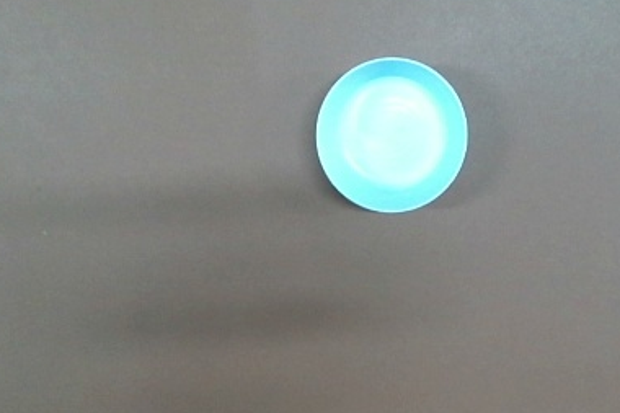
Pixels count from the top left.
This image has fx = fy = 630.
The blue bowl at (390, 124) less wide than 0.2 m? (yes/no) Yes
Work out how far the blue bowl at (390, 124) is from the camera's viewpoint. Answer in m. 0.524
